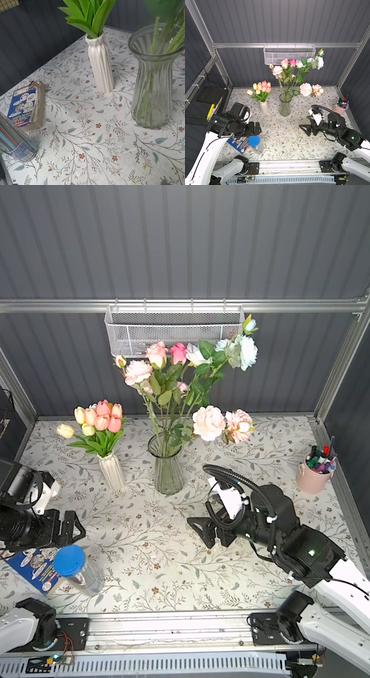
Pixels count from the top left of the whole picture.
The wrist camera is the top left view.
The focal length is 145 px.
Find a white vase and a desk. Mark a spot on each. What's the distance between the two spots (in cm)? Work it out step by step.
White vase: pixel (101, 68), depth ≈ 42.3 cm
Desk: pixel (116, 163), depth ≈ 35.8 cm
Offset in the image plane ≈ 23.8 cm
Depth offset = 42.3 - 35.8 = 6.5 cm
Straight-line distance = √(offset in the image plane² + depth offset²) = √(23.8² + 6.5²) = 24.7 cm
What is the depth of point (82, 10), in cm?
32.1
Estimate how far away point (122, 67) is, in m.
0.560
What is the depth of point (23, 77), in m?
0.719
